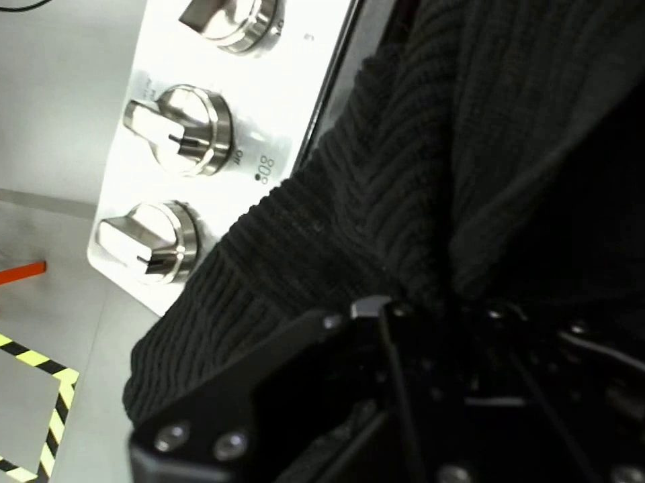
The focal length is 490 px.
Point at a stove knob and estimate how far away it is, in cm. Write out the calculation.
Pixel: (232, 22)
Edges: (189, 26), (269, 26)
Size in the image = 269 - 189 = 80 px
Actual size ≈ 4.0 cm
Distance from the camera = focal length · actual size / size in the image = 490 · 4.0 / 80 = 24.5 cm
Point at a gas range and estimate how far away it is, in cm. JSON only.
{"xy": [246, 62], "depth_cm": 26.6}
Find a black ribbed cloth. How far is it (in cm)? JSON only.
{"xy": [480, 102], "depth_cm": 14.8}
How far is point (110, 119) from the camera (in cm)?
137.3
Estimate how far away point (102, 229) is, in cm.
27.8
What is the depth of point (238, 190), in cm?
27.6
